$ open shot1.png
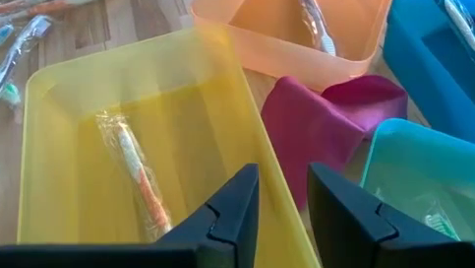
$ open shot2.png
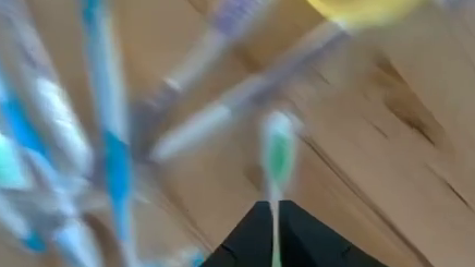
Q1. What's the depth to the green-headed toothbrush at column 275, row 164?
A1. about 175 mm

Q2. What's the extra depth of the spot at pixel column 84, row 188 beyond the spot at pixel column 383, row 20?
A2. about 36 mm

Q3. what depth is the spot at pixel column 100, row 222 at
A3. about 201 mm

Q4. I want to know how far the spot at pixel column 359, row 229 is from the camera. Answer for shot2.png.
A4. about 175 mm

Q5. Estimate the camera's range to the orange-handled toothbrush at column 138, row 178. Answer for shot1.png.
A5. about 296 mm

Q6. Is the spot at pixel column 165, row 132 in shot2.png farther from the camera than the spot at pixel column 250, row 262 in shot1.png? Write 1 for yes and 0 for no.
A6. 1

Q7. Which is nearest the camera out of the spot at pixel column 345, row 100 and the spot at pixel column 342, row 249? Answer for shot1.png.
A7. the spot at pixel column 342, row 249

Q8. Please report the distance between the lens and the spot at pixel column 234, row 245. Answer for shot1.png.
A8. about 58 mm

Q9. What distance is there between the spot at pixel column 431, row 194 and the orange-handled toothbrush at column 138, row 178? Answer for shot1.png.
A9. about 260 mm

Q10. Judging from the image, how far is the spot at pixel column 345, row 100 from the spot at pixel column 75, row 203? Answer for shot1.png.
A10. about 264 mm

